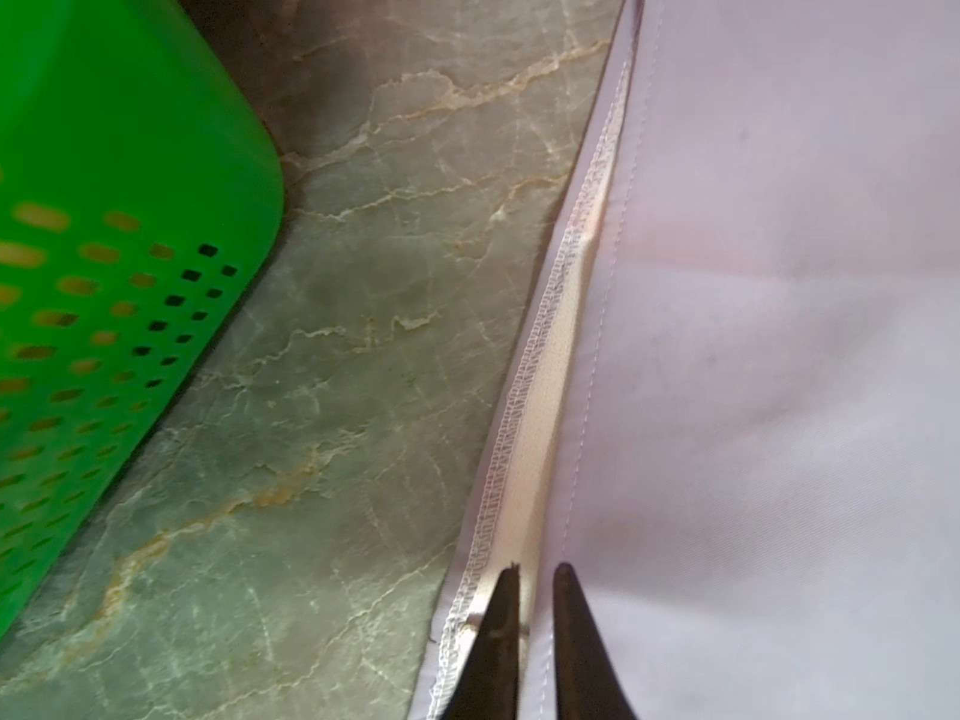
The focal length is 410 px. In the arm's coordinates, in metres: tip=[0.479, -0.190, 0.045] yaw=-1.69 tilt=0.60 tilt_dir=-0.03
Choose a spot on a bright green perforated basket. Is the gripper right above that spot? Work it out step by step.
Bright green perforated basket: at (90, 249)
Where the gripper would land: (542, 548)
Offset right in the image ≈ -0.085 m
Offset up in the image ≈ 0.067 m
Image right, in the arm's axes = (cos(yaw), sin(yaw)) = (cos(-1.69), sin(-1.69)) = (-0.119, -0.993)
Image up, in the arm's axes = (-sin(yaw), cos(yaw)) = (0.993, -0.119)
Move = offset right × image right + offset up × image up = -0.085 × (-0.119, -0.993) + 0.067 × (0.993, -0.119) = (0.077, 0.076) m
Goal = tip + move = (0.479, -0.190) + (0.077, 0.076) = (0.556, -0.114) m
Distance to move = √(0.077² + 0.076²) = 0.108 m
Lined up (within 0.02 m)? 0.108 ≥ 0.02, so no
